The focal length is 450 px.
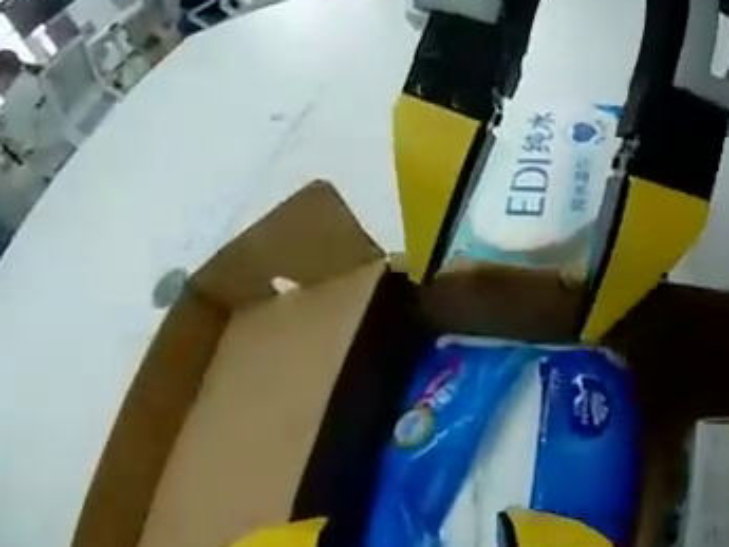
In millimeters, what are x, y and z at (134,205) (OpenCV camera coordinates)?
(-266, -83, 466)

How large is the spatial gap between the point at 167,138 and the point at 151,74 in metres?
0.460

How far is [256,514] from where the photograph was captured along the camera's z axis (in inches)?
5.25

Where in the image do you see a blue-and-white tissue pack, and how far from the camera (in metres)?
(482, 469), 0.141 metres

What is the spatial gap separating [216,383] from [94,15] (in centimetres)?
625.1

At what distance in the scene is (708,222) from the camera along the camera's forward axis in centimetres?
21.8

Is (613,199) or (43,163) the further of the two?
(43,163)

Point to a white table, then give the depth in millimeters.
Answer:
[134,191], 491 millimeters

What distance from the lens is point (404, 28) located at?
1.651 ft

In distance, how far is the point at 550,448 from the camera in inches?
5.14

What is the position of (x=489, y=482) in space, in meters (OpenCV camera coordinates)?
(0.042, 0.071, 0.137)

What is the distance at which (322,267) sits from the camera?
0.628 feet

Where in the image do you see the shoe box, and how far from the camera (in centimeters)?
[206, 446], 20.6 centimeters

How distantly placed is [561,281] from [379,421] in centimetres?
8.1

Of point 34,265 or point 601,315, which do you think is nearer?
point 601,315

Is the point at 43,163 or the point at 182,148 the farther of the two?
the point at 43,163

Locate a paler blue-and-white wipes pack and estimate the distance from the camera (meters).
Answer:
(548, 184), 0.192 meters

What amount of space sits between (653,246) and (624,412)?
0.076m

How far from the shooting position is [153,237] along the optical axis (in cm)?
40.6

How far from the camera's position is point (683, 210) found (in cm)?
7.9

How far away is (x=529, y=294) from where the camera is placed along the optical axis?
0.478 ft
